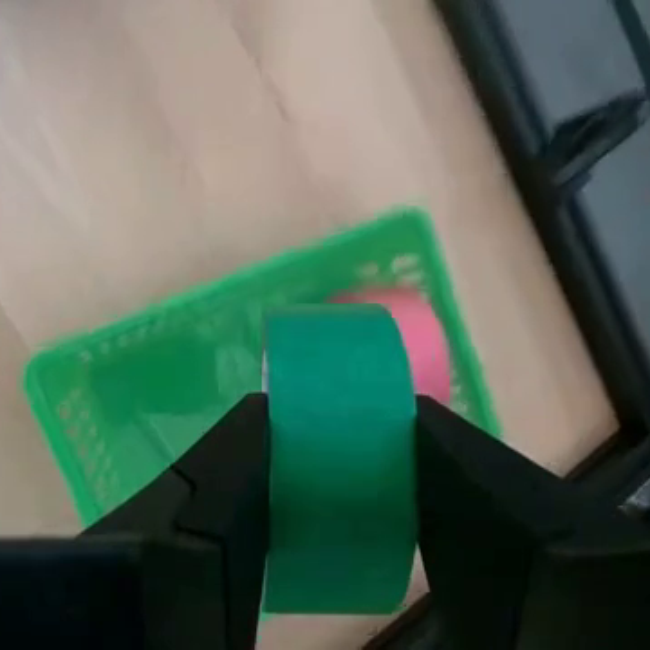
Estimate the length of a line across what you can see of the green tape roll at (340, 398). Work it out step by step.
Real size ~ 5.5 cm
Edges: (340, 613), (342, 306)
Size in pixels = sqrt((342 - 340)**2 + (613 - 306)**2) = 307 px
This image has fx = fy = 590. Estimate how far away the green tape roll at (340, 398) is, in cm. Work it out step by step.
Depth = focal length * real size / size in pixels = 590 * 5.5 / 307 = 10.6 cm
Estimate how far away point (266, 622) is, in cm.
26.1
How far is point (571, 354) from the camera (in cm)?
31.7
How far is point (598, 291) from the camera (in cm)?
30.3
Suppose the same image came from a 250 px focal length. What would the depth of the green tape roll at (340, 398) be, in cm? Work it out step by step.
Depth = focal length * real size / size in pixels = 250 * 5.5 / 307 = 4.5 cm
